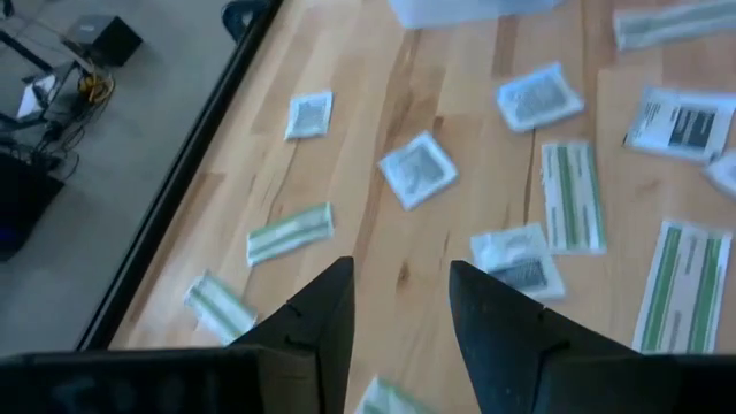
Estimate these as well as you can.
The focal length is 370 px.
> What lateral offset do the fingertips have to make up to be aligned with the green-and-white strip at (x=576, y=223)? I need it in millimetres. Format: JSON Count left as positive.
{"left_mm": -131}
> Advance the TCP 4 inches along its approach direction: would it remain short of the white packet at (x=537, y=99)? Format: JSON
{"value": true}
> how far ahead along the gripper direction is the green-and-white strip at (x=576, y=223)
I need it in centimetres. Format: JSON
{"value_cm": 14.1}
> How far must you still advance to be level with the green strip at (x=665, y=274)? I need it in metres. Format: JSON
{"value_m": 0.102}
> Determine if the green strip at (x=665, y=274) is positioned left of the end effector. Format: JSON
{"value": false}
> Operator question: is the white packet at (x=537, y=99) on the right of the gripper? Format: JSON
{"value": true}
